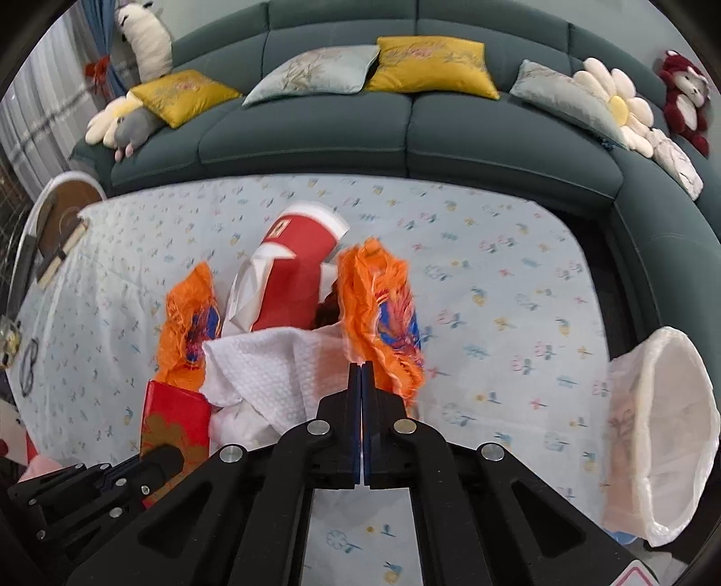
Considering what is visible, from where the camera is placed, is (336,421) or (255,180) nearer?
(336,421)

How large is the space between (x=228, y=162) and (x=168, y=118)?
0.464 meters

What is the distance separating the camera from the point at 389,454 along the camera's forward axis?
0.074 meters

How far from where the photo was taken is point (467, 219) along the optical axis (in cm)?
31.2

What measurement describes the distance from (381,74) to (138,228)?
2.764 feet

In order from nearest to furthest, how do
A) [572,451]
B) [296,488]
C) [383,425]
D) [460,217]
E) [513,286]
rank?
[296,488], [383,425], [572,451], [513,286], [460,217]

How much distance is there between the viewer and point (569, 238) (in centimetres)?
29.0

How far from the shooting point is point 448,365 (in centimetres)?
22.1

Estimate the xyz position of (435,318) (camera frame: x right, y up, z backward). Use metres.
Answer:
(0.066, -0.014, -0.245)

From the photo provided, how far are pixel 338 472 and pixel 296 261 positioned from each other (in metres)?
0.180

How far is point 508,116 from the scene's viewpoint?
58.4 centimetres

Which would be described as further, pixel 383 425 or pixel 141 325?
pixel 141 325

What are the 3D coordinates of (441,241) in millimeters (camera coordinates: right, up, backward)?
(88, 68, -295)

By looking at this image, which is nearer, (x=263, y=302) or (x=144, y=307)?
(x=263, y=302)

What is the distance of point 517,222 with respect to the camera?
0.307 m

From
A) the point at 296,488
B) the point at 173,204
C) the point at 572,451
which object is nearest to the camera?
the point at 296,488

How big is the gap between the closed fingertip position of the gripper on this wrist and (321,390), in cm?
4.4

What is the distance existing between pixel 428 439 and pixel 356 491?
141 millimetres

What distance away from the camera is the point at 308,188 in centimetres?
36.5

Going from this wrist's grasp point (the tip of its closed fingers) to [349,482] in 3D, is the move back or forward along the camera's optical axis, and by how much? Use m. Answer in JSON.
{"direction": "back", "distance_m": 0.061}

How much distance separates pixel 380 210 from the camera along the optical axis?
0.327 meters

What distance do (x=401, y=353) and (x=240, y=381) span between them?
0.339 ft

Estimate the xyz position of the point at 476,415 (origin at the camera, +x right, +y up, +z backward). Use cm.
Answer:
(9.0, -8.9, -19.6)

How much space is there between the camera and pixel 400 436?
77 mm

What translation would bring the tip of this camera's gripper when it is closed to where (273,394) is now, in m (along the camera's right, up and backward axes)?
(-0.057, -0.021, -0.035)

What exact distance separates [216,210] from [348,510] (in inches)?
16.12

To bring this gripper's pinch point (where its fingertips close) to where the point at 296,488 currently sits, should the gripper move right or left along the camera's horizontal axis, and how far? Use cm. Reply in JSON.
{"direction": "left", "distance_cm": 1.7}
